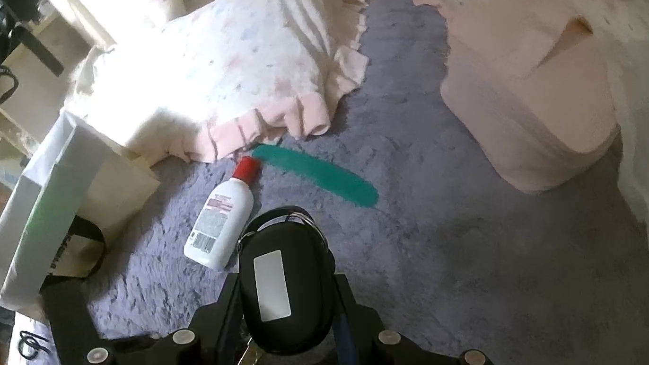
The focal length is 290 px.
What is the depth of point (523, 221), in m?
0.185
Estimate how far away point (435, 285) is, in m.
0.200
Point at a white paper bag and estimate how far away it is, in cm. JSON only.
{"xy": [44, 205], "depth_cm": 26.9}
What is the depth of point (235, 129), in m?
0.335
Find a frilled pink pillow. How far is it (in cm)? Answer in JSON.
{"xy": [242, 74], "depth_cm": 32.7}
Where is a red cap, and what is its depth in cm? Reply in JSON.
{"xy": [246, 170], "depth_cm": 30.6}
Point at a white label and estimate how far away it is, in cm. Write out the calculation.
Position in the image: (276, 276)
Edge pixels: (255, 288), (286, 283)
Span in the image = √((286 - 255)² + (288 - 283)²) = 31 px
True span ≈ 1.2 cm
Distance from the camera = focal length · true span / span in the image = 290 · 1.2 / 31 = 11.2 cm
